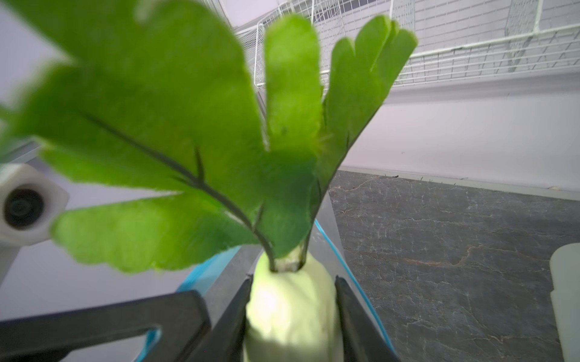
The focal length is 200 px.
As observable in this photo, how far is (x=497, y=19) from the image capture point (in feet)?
0.93

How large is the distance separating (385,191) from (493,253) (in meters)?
0.20

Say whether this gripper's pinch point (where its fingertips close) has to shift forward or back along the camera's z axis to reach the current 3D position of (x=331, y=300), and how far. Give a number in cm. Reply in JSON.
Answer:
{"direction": "back", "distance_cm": 1.8}

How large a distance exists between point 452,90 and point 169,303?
1.581 ft

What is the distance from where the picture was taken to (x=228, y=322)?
0.217 feet

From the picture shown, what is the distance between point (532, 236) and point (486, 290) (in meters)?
0.12

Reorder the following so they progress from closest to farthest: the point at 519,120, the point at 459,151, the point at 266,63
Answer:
the point at 266,63
the point at 519,120
the point at 459,151

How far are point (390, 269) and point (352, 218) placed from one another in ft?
0.41

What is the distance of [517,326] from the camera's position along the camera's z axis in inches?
10.39

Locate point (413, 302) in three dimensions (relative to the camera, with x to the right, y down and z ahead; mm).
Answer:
(189, 190, 320)

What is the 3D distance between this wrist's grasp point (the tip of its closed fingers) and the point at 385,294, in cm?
32.3

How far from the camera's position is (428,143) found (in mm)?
451

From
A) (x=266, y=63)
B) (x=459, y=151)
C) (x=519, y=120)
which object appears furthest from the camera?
(x=459, y=151)

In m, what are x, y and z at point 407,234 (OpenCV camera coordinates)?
(0.223, 0.112, 0.398)

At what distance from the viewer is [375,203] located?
18.70 inches

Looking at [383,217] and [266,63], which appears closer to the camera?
[266,63]

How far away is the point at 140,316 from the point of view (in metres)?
0.08

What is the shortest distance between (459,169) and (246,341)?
0.54 metres

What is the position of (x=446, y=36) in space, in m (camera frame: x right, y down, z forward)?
(0.244, -0.205, 0.323)

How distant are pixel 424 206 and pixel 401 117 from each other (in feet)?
0.61

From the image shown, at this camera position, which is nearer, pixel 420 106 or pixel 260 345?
pixel 260 345

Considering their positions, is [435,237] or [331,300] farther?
[435,237]

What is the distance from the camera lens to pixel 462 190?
0.42 metres

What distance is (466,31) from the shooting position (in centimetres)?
30.8

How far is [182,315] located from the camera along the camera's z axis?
8.0 cm

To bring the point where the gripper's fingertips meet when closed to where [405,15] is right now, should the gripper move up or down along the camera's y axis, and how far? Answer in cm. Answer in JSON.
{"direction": "up", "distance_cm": 29.3}

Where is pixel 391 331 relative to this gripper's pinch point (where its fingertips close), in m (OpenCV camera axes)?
(0.148, 0.172, 0.210)
